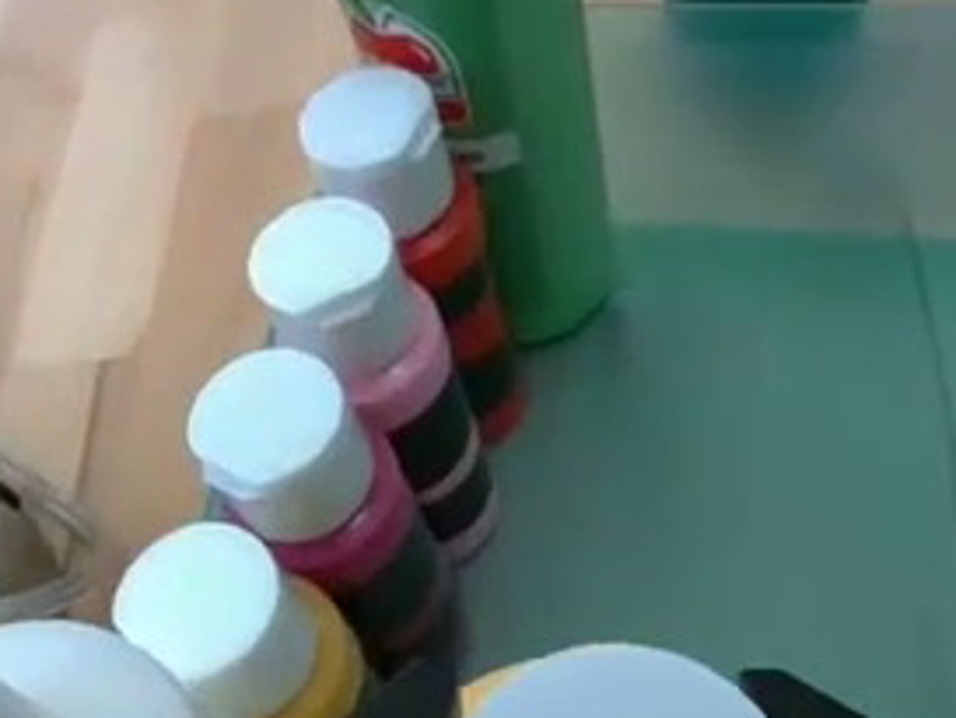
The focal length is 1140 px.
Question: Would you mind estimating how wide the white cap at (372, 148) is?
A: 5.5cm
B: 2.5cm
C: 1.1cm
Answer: B

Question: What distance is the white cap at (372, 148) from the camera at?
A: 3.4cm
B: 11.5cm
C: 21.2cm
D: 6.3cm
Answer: C

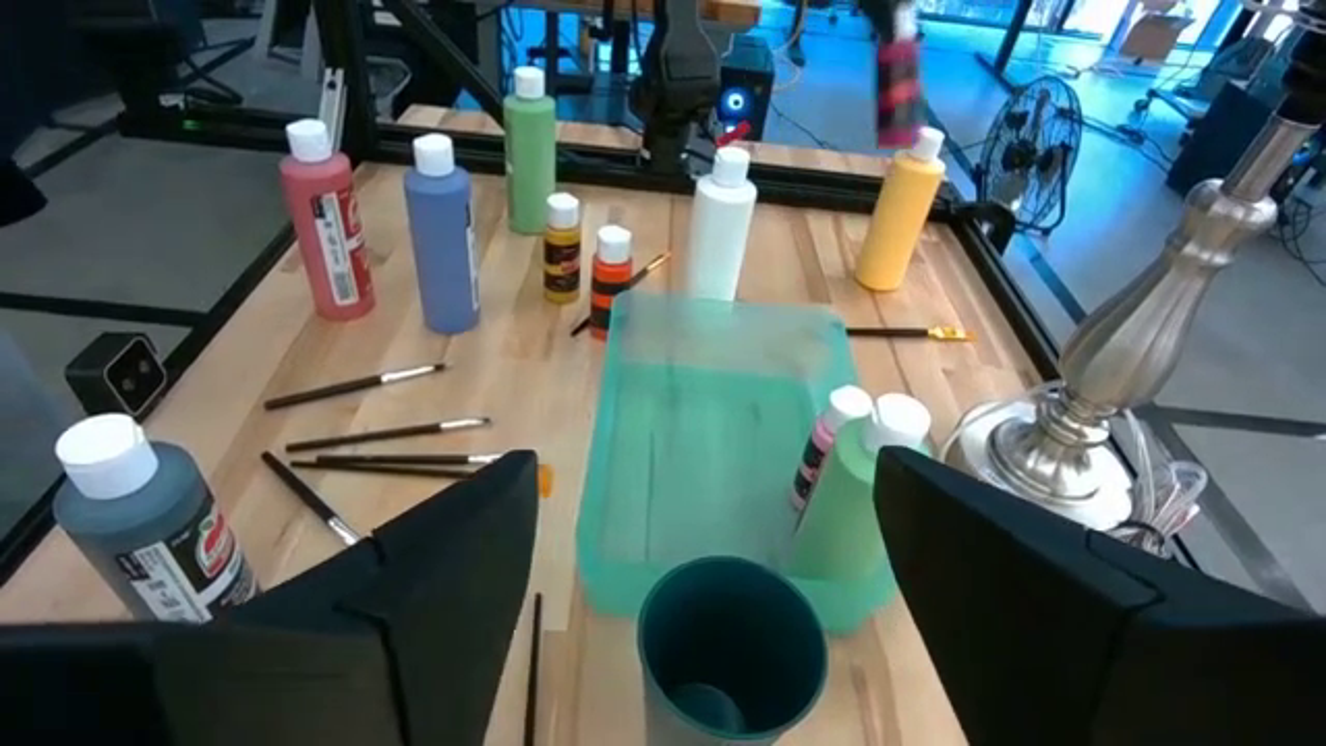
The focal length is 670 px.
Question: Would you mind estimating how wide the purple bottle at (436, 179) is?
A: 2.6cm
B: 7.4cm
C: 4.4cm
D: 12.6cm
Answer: C

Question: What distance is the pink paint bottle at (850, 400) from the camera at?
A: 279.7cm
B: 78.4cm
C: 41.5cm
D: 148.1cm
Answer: C

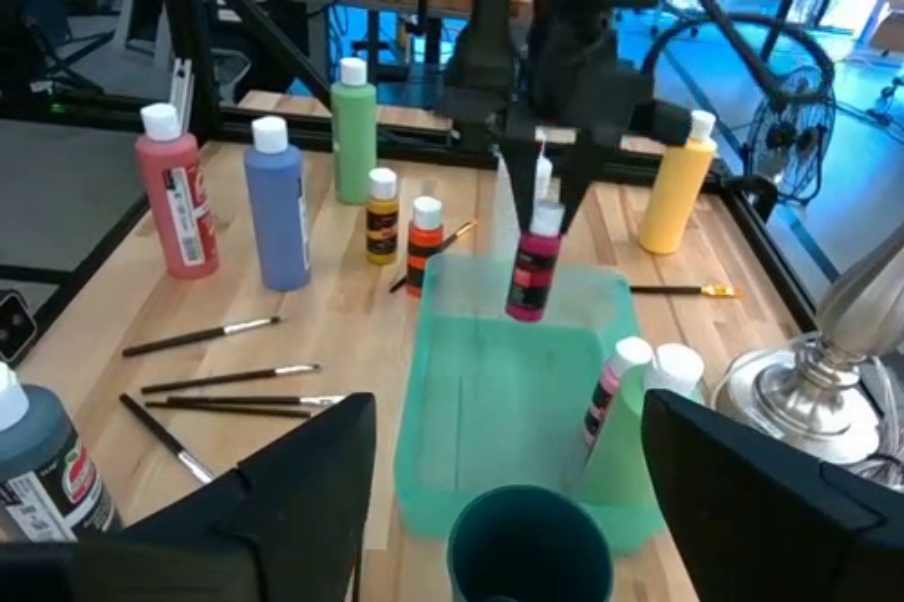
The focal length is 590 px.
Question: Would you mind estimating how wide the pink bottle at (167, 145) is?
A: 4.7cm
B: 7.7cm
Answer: A

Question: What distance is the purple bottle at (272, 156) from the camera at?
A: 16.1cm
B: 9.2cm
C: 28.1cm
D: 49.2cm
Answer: D

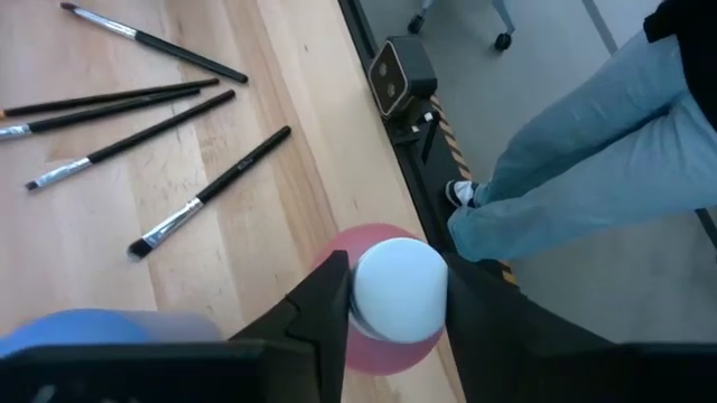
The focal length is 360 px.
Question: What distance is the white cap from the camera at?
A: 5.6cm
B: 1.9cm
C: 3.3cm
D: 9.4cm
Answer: D

